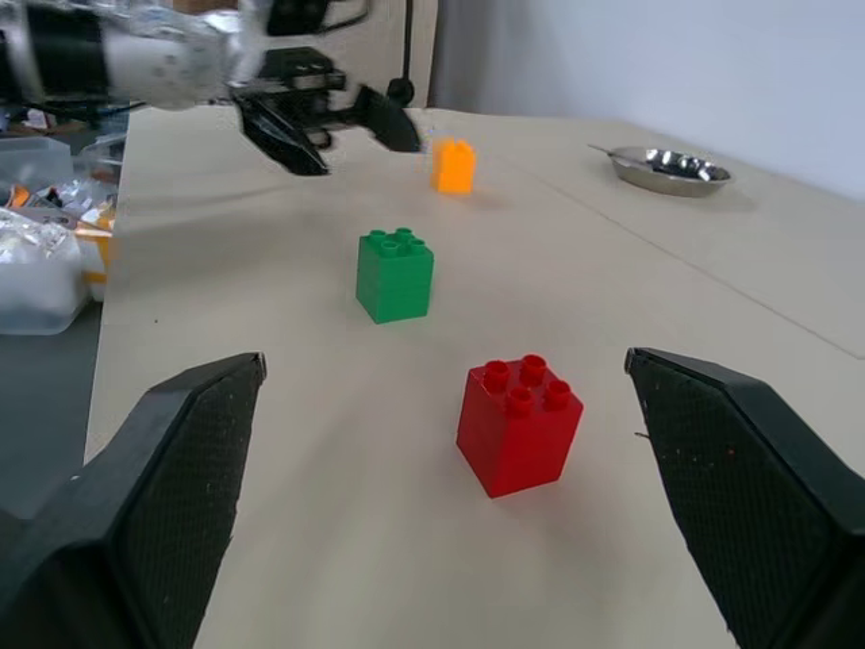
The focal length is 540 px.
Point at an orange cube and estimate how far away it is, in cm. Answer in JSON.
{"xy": [454, 161], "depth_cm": 47.5}
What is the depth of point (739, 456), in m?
0.070
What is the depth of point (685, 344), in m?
0.295
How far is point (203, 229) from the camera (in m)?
0.359
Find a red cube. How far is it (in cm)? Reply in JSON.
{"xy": [521, 413], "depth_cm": 17.7}
